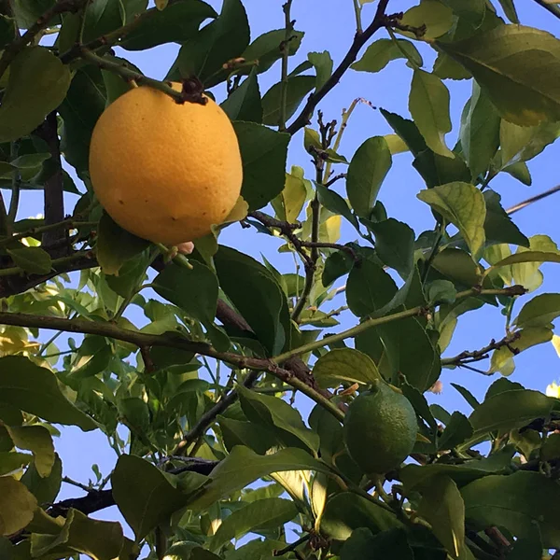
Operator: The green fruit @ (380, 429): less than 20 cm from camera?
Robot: No.
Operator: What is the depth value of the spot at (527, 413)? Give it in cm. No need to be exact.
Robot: 60 cm.
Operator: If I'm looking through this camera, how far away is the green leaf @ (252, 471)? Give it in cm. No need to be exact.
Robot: 49 cm.
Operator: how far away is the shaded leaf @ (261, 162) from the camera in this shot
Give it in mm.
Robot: 526 mm.
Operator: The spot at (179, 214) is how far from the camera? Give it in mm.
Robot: 467 mm.
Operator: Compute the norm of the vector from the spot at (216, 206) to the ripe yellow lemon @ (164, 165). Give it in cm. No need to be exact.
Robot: 3 cm.
